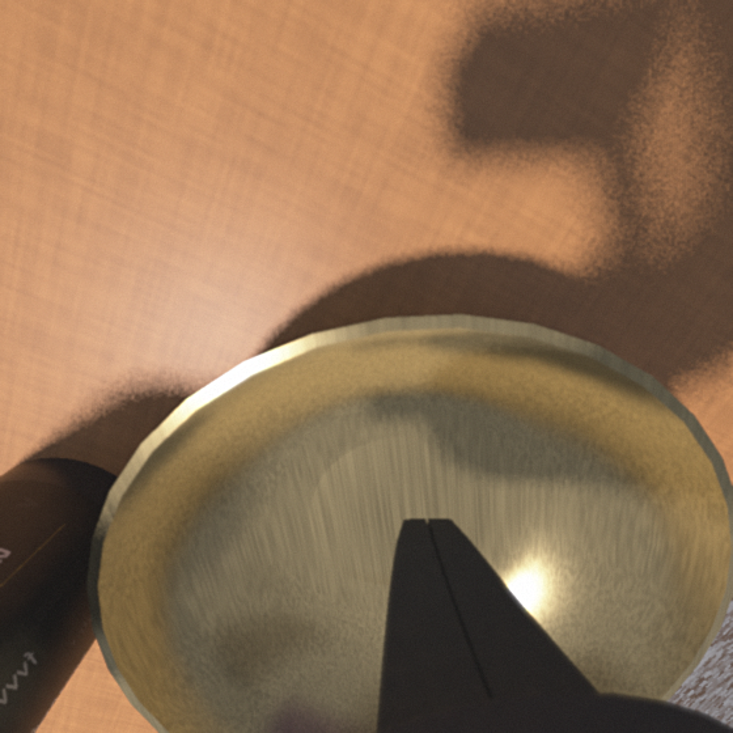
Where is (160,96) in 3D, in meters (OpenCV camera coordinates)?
(-0.062, -0.082, 0.110)

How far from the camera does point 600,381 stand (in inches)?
4.00

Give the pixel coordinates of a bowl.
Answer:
(375, 440)

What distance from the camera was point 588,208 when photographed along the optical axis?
0.408ft

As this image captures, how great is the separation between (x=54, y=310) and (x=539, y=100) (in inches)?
6.97

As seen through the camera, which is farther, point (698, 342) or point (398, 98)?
point (698, 342)

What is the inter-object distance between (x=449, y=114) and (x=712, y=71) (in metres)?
0.083

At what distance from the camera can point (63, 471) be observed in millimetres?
140

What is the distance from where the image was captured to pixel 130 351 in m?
0.134

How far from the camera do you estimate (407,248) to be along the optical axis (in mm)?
126

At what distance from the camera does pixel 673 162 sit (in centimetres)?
12.1

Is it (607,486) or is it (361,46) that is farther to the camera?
(607,486)

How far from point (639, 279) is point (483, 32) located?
0.097 metres

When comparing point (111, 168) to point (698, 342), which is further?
point (698, 342)

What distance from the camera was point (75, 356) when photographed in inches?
5.27

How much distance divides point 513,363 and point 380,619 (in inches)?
5.50

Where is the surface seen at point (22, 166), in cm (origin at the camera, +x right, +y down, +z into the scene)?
(-10.8, -6.3, 11.4)

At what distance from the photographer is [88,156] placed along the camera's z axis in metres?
0.114
